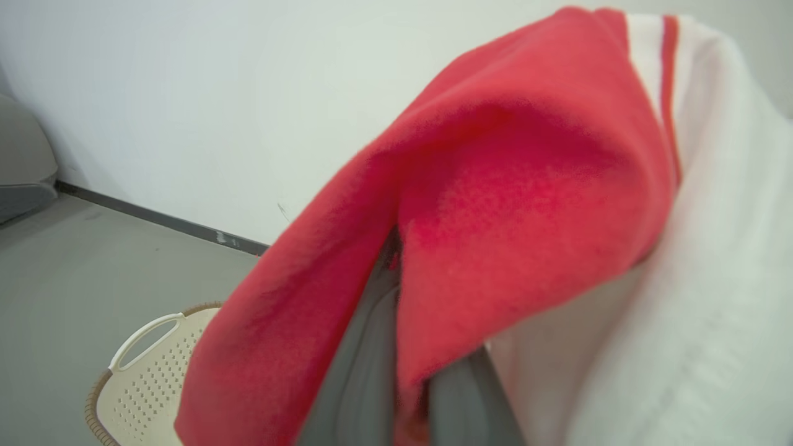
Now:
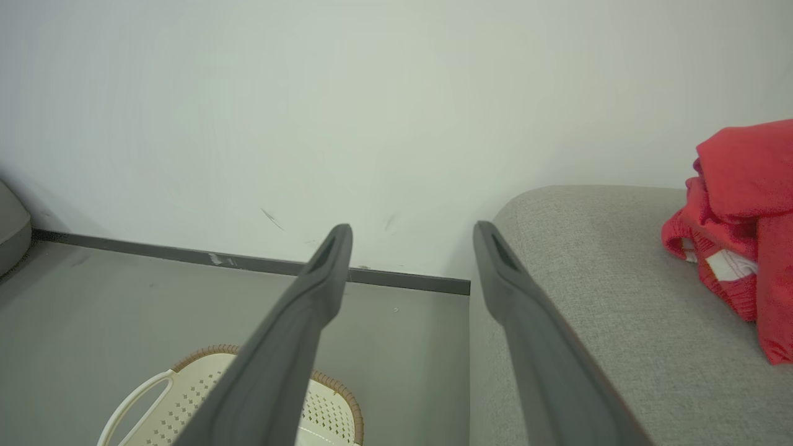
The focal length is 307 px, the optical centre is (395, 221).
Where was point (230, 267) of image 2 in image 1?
[232, 248]
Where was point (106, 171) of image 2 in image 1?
[145, 142]
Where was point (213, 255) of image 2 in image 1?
[220, 234]
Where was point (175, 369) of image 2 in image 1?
[184, 313]
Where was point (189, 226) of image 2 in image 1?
[206, 204]
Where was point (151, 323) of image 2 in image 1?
[152, 281]
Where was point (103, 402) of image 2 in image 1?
[97, 340]
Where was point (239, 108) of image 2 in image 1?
[282, 115]
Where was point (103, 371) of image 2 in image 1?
[101, 315]
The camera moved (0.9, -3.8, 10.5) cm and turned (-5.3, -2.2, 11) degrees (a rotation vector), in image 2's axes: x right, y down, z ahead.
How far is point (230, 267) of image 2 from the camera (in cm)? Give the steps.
Match in image 1: (232, 248)
Lens distortion: small
Without the rotation = (232, 248) rotated by (5.3, 2.2, -11) degrees = (253, 248)
Parallax in x = 253 - 230 = 23 px
Pixels from centre = 253 - 395 = -142 px
Depth = (focal length × move right - pixels from centre × move ahead) / parallax = (307 × 0.9 - (-142) × 10.5) / 23 = (276.3 - (-1491)) / 23 = 1767.3 / 23 = 76.8 cm
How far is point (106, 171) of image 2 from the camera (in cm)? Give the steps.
Match in image 1: (145, 142)
Lens distortion: too large to triangulate
Depth ≈ 64.7 cm
